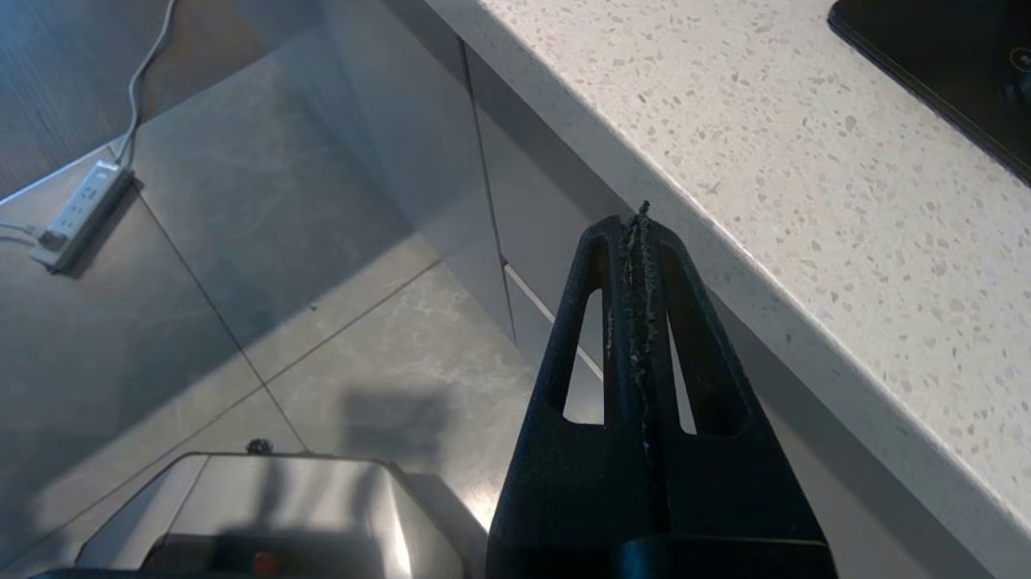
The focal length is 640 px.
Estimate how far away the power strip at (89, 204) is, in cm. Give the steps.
True size ≈ 20.3 cm
Edge pixels: (45, 265), (120, 164)
Apparent size = √((120 − 45)² + (265 − 164)²) = 126 px
Depth = focal length × true size / apparent size = 640 × 20.3 / 126 = 103.1 cm
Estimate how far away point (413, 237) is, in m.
1.118
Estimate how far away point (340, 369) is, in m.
1.018
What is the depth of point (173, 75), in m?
1.214
